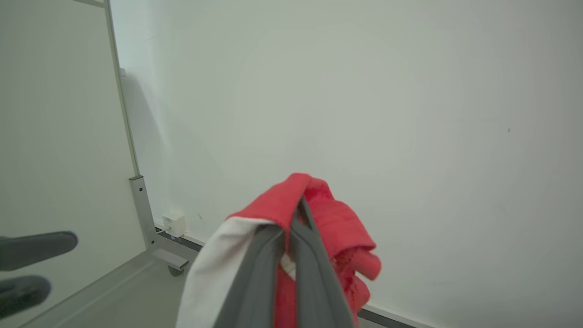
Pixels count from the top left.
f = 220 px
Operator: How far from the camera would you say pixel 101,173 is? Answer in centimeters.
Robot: 67.5 centimeters.
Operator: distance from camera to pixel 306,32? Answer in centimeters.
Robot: 52.2 centimeters.
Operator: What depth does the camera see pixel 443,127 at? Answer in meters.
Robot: 0.460 meters.
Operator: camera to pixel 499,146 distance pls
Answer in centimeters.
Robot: 42.5 centimeters.
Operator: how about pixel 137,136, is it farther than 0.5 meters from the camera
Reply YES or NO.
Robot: YES.
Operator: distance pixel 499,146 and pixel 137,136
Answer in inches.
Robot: 47.2 inches.
